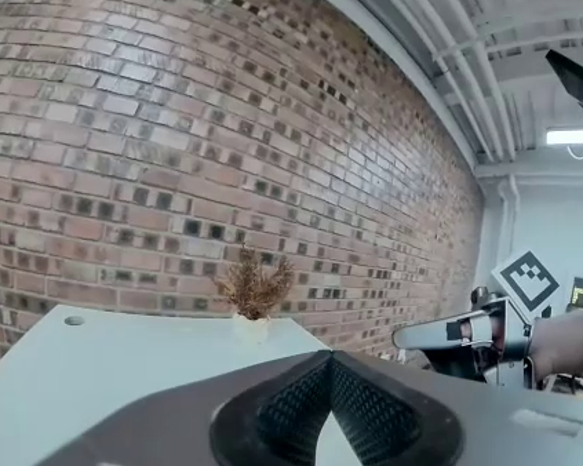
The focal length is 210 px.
(1) What is the true 3D distance from the spot at pixel column 330, row 304 to the spot at pixel column 483, row 221?
Solution: 302.4 cm
(2) What is the true 3D distance from the spot at pixel column 319, row 119 to the spot at pixel column 364, row 229?
Solution: 55.8 cm
(3) What is the true 3D distance from the spot at pixel column 465, row 261 to the spot at pixel column 182, row 270?
Solution: 268.8 cm
